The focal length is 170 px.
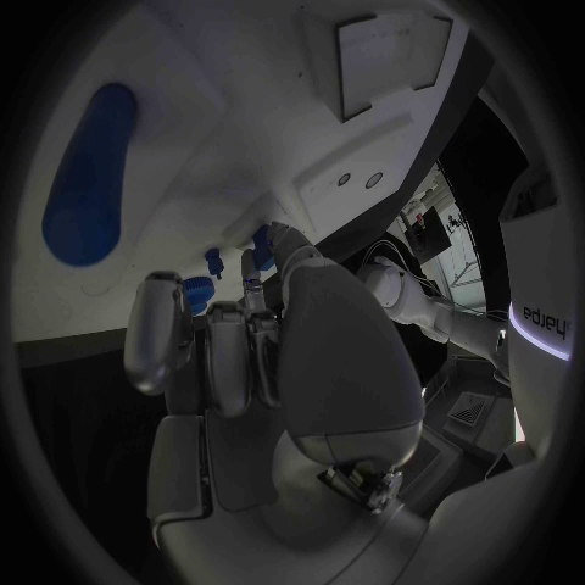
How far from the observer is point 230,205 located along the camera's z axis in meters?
0.103

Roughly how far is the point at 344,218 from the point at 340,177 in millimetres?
105

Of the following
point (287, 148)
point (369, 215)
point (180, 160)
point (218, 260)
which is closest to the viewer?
point (180, 160)

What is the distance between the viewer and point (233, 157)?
7.3 cm

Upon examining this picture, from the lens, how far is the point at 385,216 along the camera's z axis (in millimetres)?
350

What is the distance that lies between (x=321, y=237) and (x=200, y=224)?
7.49 inches

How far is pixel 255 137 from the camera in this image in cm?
6.9

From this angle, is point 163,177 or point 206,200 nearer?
point 163,177

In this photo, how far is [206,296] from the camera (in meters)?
0.174

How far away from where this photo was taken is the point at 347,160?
4.09 inches

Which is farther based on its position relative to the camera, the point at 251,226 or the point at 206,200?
the point at 251,226

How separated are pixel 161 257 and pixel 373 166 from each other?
0.190 meters

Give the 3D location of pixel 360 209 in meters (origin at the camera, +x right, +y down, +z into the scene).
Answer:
(0.105, -0.096, 0.214)

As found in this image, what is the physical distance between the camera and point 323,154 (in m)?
0.100

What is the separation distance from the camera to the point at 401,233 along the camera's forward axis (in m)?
1.333

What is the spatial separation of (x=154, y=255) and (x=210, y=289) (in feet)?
0.267

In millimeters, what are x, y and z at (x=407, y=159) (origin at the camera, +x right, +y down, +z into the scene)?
(142, -126, 140)

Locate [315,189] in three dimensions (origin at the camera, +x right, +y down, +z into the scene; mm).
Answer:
(21, -65, 120)

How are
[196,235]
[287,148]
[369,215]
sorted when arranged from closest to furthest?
1. [287,148]
2. [196,235]
3. [369,215]

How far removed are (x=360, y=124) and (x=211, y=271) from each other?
0.150 metres

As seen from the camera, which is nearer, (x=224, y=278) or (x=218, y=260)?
(x=218, y=260)

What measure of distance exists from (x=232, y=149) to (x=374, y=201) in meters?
0.227

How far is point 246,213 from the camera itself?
0.115 meters
